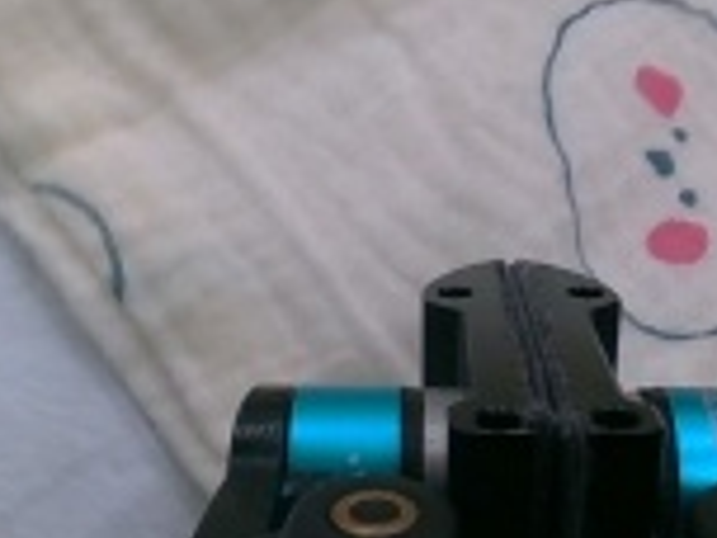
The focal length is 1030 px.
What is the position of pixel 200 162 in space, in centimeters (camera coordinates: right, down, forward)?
(-2.1, -1.4, 13.7)

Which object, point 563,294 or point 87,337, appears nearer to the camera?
point 563,294

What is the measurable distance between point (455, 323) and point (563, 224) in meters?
0.046

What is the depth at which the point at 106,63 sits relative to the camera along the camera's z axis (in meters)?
0.142

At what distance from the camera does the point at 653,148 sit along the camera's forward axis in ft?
0.462

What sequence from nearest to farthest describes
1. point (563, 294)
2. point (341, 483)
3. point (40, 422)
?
1. point (341, 483)
2. point (563, 294)
3. point (40, 422)

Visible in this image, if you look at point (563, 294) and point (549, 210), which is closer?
point (563, 294)

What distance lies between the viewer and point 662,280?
0.132m

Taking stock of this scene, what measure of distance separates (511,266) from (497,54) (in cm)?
5.2

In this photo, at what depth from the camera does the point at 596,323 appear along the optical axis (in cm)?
9.4

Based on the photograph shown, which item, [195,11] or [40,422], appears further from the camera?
[195,11]

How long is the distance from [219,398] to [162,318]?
0.013 m

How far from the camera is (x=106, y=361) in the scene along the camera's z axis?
12.3cm

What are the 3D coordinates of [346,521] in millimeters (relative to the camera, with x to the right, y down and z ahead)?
(-1, 17, 70)

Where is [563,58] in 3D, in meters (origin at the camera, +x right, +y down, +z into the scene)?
(0.030, -0.030, 0.147)

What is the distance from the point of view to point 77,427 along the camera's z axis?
120 mm

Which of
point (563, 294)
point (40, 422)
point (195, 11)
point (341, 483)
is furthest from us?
point (195, 11)

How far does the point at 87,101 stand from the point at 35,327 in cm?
3.3

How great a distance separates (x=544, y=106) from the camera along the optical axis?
0.470ft

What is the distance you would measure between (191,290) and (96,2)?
4.4 centimetres

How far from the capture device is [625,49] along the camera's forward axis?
0.488 ft

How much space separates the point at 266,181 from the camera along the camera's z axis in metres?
0.136

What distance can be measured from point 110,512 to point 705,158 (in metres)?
0.091
